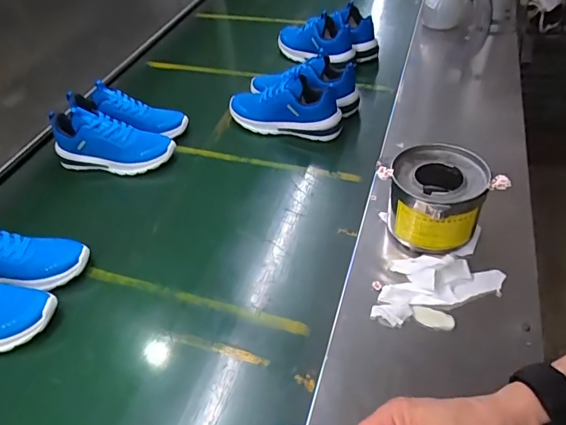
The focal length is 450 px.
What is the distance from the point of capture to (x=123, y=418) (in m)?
0.584

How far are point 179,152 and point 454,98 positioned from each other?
854mm

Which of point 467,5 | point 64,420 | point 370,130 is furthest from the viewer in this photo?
point 467,5

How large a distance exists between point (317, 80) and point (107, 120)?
0.451 meters

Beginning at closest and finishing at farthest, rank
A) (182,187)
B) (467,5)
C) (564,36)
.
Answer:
(182,187) → (467,5) → (564,36)

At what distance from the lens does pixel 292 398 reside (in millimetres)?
589

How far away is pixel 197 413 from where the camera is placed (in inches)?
22.85

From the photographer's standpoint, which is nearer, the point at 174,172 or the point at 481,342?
the point at 481,342

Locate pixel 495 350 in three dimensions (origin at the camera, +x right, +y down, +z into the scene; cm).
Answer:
(27.8, 18.0, 58.7)

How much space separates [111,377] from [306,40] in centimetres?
93.3

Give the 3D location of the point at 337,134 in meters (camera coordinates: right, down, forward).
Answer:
(0.118, -0.169, 0.973)

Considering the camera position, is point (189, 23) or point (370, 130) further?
point (189, 23)

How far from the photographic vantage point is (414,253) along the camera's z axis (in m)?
0.698

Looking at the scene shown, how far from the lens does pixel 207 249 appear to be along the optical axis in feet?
2.547

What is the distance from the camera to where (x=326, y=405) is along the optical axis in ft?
1.776

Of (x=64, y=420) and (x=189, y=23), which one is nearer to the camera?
(x=64, y=420)

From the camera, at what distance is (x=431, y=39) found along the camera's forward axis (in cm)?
124.1

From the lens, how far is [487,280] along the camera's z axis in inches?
25.61

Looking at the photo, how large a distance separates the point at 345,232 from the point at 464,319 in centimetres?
24.2

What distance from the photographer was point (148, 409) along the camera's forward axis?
1.937 feet

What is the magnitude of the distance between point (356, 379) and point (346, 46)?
87.3 centimetres

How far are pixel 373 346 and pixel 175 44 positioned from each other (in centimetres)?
141.1

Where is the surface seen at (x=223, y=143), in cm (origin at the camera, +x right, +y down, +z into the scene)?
(-13.4, -15.6, 102.0)
